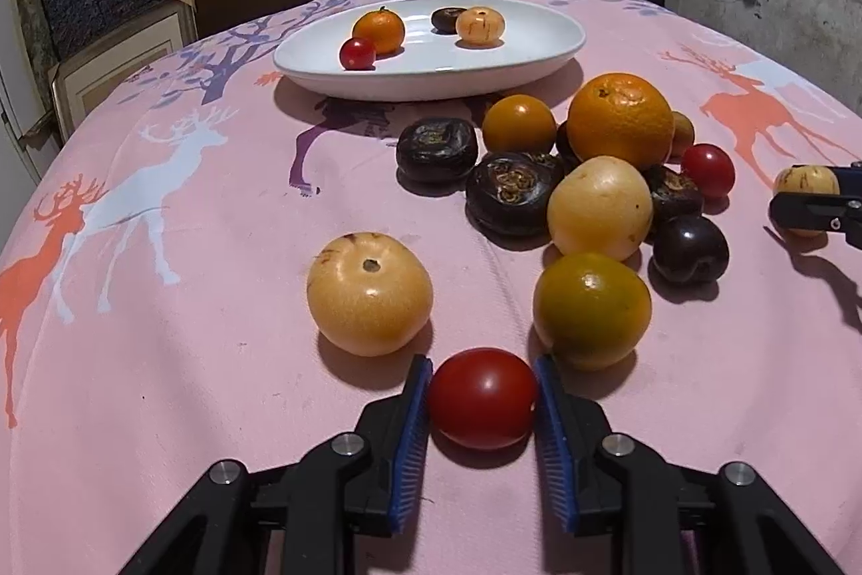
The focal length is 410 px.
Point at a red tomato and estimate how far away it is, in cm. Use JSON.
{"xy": [481, 397], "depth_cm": 9.9}
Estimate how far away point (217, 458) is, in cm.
10.0
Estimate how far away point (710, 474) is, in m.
0.07
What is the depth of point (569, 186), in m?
0.14
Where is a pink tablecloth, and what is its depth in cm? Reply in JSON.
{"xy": [155, 363], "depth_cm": 12.1}
